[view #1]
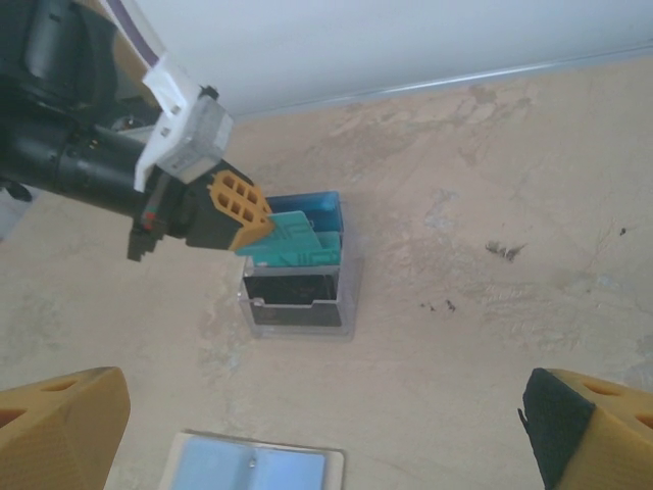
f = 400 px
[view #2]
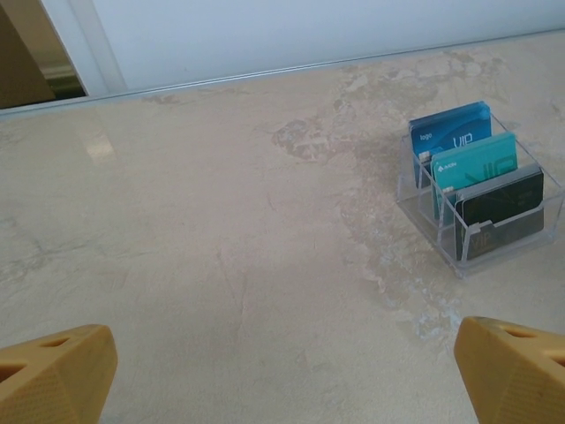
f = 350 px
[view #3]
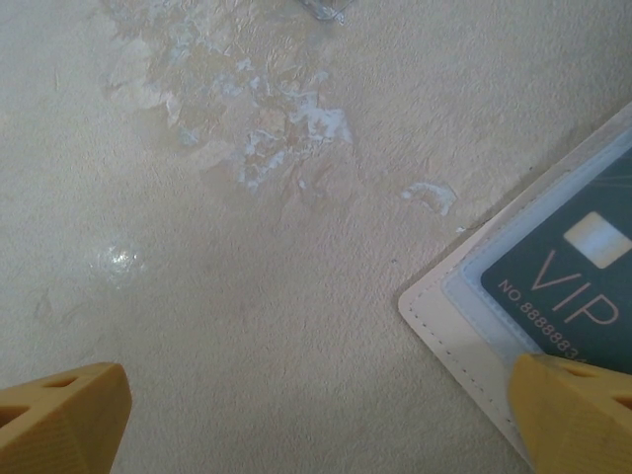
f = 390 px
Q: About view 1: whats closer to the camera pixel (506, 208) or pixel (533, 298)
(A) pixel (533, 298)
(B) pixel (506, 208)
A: (A) pixel (533, 298)
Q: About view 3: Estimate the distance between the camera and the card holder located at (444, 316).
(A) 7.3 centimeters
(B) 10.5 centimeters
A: (B) 10.5 centimeters
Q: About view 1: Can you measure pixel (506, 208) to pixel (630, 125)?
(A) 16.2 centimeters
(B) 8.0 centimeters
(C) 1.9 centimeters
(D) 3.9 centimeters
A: (A) 16.2 centimeters
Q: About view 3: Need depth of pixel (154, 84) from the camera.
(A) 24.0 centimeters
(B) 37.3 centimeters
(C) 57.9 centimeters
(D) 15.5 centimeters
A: (D) 15.5 centimeters
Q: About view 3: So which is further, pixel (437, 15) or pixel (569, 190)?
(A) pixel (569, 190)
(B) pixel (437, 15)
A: (B) pixel (437, 15)
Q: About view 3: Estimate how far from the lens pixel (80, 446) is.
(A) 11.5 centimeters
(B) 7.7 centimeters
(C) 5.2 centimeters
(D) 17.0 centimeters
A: (B) 7.7 centimeters
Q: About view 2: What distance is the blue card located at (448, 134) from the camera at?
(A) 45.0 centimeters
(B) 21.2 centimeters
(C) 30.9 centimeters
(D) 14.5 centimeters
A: (C) 30.9 centimeters
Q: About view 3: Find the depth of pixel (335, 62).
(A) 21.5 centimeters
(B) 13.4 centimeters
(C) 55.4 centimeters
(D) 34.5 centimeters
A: (B) 13.4 centimeters
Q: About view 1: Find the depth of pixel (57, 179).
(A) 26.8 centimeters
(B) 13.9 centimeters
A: (A) 26.8 centimeters
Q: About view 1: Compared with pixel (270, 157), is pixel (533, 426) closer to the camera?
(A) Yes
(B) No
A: (A) Yes
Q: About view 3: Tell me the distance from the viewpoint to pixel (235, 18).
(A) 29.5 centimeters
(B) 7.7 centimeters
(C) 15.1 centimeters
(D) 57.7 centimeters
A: (C) 15.1 centimeters
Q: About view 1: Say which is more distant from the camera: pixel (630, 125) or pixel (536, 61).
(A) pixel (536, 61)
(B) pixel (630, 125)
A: (A) pixel (536, 61)
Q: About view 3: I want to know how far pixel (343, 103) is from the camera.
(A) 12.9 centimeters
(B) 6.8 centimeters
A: (A) 12.9 centimeters
